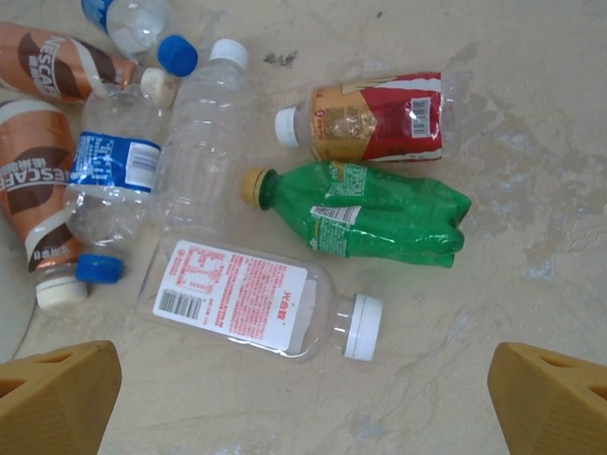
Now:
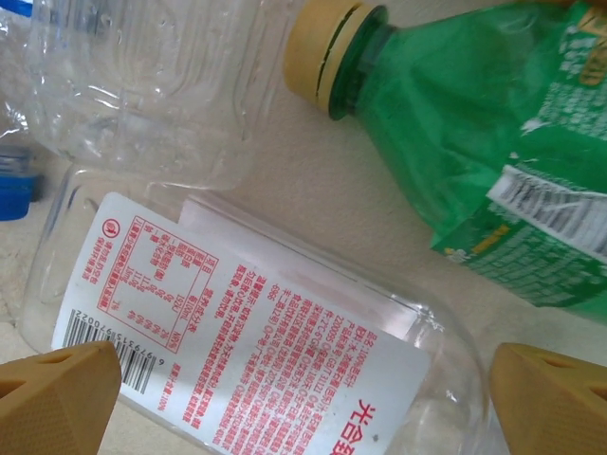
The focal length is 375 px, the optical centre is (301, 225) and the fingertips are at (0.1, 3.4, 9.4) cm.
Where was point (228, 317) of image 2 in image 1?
[230, 273]
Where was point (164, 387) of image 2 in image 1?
[206, 312]
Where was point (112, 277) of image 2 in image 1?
[182, 271]
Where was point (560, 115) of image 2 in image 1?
[335, 191]
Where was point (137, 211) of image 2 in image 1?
[191, 244]
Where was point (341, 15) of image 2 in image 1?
[258, 173]
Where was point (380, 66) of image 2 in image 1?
[275, 186]
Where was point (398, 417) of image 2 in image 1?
[300, 293]
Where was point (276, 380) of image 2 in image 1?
[252, 292]
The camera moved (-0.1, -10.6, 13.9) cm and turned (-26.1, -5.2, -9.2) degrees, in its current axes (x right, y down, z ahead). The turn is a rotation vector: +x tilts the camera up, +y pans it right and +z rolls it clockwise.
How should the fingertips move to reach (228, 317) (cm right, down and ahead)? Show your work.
In image 1: (230, 273)
Lens distortion: small
With the camera's turn undone = (230, 273) rotated by (26.1, 5.2, 9.2) degrees = (270, 88)
Disparity in y = 88 - 317 = -229 px
Pixels from centre = 88 - 225 = -137 px
Depth = (focal length * move down - pixels from centre * move ahead) / disparity = (375 * (-10.6) - (-137) * 13.9) / (-229) = (-3975 - (-1904.3)) / (-229) = -2070.7 / (-229) = 9.0 cm
Right of the camera = (x - centre x) * depth / focal length = (228 - 301) * 9.0 / 375 = -1.8 cm
Down from the camera = (y - centre y) * depth / focal length = (317 - 225) * 9.0 / 375 = 2.2 cm
From the fingertips = (right, down, depth) - fingertips = (-1.8, 2.2, 9.0) - (0.1, 3.4, 9.4) = (-1.9, -1.2, -0.4) cm
Between the fingers? maybe
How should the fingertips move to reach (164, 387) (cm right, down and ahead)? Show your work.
In image 1: (206, 312)
Lens distortion: small
With the camera's turn undone = (206, 312) rotated by (26.1, 5.2, 9.2) degrees = (243, 125)
Disparity in y = 125 - 387 = -262 px
Pixels from centre = 125 - 225 = -100 px
Depth = (focal length * move down - pixels from centre * move ahead) / disparity = (375 * (-10.6) - (-100) * 13.9) / (-262) = (-3975 - (-1390)) / (-262) = -2585 / (-262) = 9.9 cm
Right of the camera = (x - centre x) * depth / focal length = (164 - 301) * 9.9 / 375 = -3.6 cm
Down from the camera = (y - centre y) * depth / focal length = (387 - 225) * 9.9 / 375 = 4.3 cm
From the fingertips = (right, down, depth) - fingertips = (-3.6, 4.3, 9.9) - (0.1, 3.4, 9.4) = (-3.7, 0.9, 0.5) cm
Between the fingers? maybe
